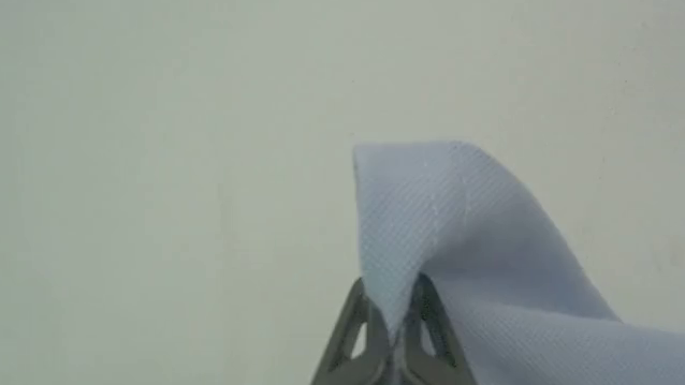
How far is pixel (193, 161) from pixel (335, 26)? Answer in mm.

Looks like 125 millimetres.

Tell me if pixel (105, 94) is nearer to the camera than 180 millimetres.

No

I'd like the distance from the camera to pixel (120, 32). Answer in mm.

About 340 millimetres.

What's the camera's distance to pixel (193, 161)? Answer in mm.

Pixel (193, 161) sits about 356 millimetres away.

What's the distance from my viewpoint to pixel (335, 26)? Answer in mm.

I'd estimate 329 millimetres.

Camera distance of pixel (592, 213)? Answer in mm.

About 266 millimetres.

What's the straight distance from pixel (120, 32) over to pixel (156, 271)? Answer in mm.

Roughly 157 millimetres in a straight line.

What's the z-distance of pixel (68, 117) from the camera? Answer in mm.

Close to 351 millimetres.

